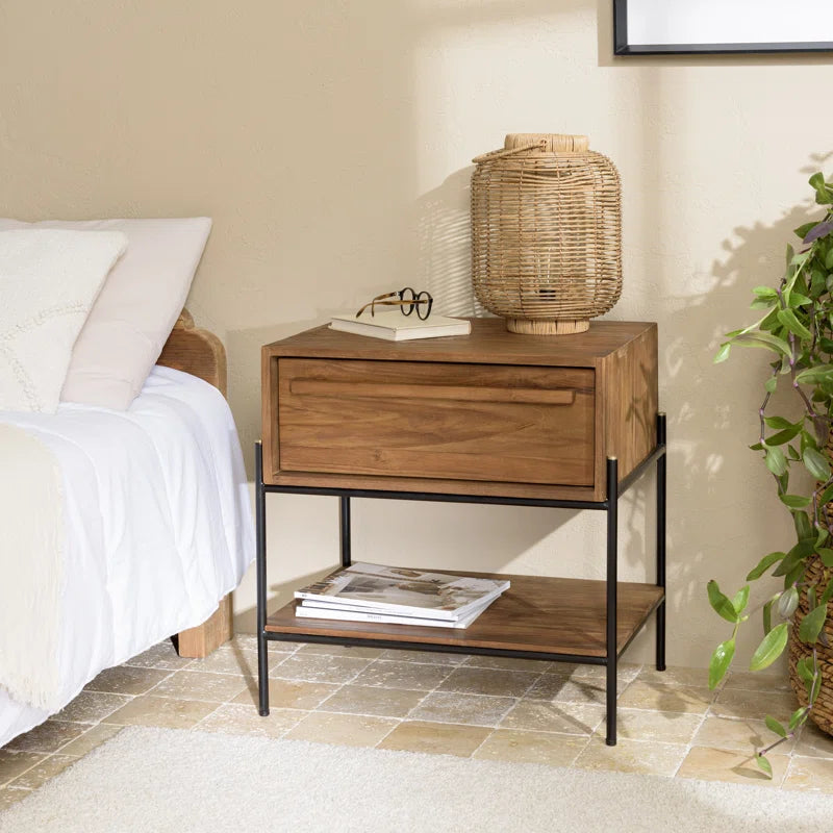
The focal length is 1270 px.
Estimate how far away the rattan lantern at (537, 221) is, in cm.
222.7
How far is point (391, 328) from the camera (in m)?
2.27
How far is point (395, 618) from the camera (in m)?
2.33
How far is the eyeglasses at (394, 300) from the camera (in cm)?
246.7
